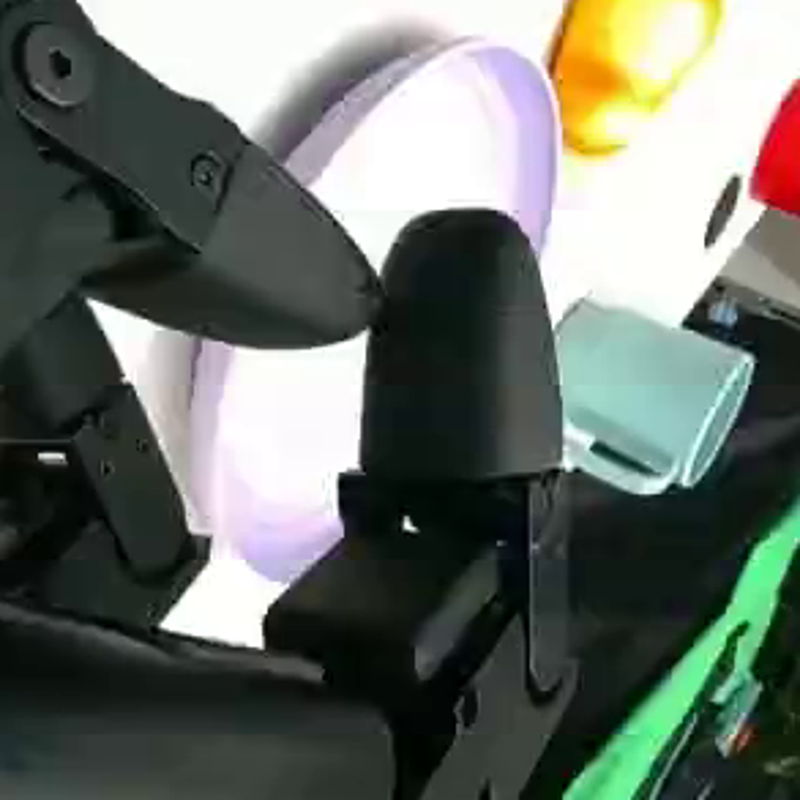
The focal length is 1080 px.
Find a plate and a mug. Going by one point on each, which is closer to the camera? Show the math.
Plate: pixel (309, 402), depth ≈ 36.1 cm
Mug: pixel (656, 397), depth ≈ 55.0 cm
Comparison: 36.1 < 55.0
Closer: plate
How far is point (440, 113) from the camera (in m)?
0.36
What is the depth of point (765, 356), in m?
1.21
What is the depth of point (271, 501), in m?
0.36
